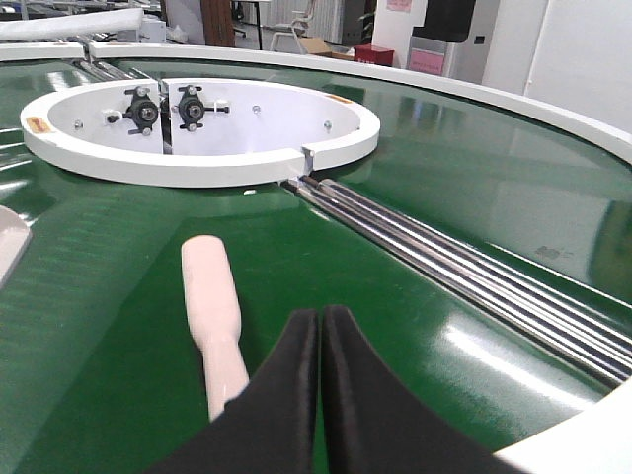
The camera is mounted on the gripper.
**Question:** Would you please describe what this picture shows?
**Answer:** A dark gripper is over a glossy green surface with a pale pink elongated object, long metallic strips, and a curved white structure that has two dark knob-like fittings.

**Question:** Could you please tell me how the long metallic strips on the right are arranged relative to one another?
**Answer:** Side by side, roughly parallel

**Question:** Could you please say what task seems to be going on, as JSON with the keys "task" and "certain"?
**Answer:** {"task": "possibly reaching for the pale pink elongated object with the gripper", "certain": false}

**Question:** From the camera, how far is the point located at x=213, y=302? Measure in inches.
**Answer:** 14.2

